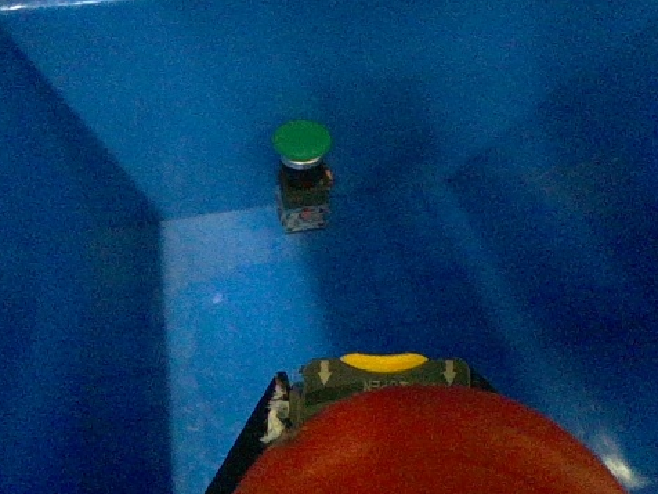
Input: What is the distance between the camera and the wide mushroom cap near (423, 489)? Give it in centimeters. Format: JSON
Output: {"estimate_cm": 6.5}
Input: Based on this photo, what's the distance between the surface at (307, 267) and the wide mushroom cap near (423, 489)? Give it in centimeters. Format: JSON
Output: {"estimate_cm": 32.1}
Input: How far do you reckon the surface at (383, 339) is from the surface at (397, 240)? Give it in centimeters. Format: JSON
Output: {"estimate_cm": 8.4}
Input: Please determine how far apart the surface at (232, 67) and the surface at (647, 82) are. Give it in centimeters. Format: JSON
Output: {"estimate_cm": 29.9}
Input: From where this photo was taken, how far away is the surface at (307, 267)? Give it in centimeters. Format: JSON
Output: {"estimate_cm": 38.5}
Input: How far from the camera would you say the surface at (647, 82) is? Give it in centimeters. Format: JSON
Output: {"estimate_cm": 41.2}
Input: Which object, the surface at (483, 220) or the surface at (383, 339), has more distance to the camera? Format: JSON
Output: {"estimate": "surface at (483, 220)"}
